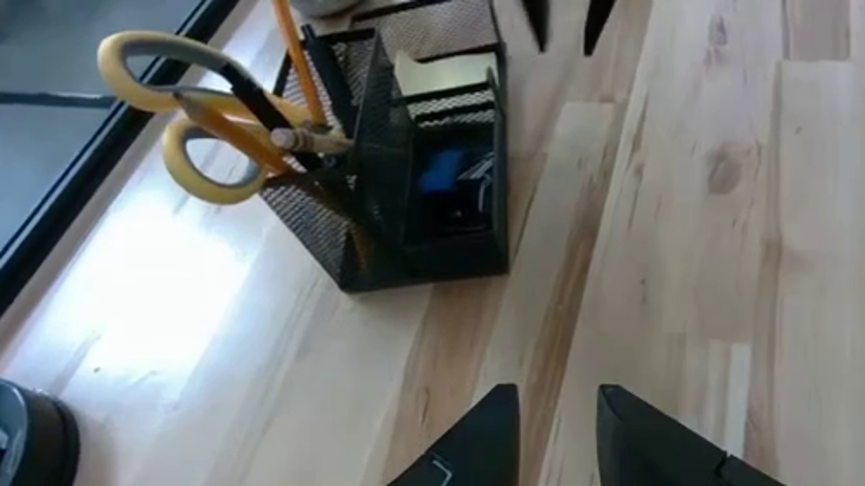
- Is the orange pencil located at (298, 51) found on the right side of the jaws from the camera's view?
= No.
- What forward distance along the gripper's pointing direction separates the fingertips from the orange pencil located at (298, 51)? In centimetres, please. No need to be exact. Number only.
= 22
